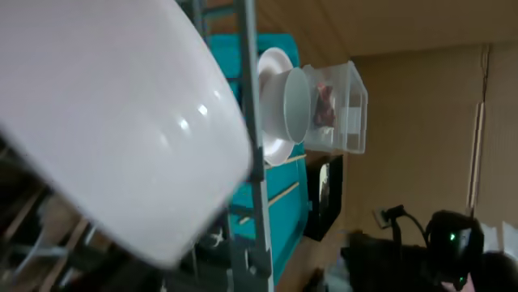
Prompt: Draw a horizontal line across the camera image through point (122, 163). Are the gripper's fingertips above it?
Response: No.

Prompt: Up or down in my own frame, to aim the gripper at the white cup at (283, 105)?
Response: The gripper should go down.

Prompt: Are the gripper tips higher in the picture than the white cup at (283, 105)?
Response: No.

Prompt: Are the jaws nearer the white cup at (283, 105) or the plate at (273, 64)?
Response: I'd say the white cup.

